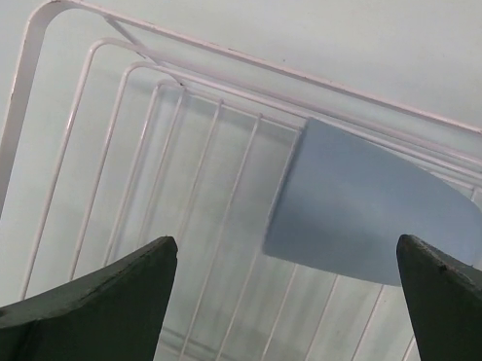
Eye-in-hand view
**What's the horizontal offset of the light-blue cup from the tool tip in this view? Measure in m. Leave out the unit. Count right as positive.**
0.030

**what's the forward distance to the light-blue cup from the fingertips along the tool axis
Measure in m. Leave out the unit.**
0.033

